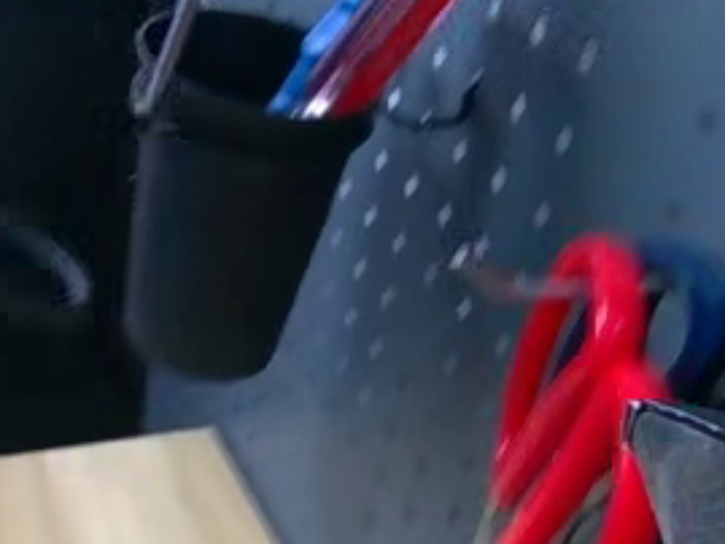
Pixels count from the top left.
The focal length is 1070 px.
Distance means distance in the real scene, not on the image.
Between the point at column 114, row 504 and the point at column 529, row 534, the distance is 316 mm.
Between the point at column 195, row 95 and the point at column 114, row 504, the one that comes first in depth is the point at column 195, row 95.
By my estimate, the point at column 491, row 41 is 344 mm from the camera.
Between the point at column 273, row 286 and the point at column 313, row 399, the object deeper in the scene is the point at column 313, row 399.
The point at column 529, row 534 is at a depth of 271 mm.
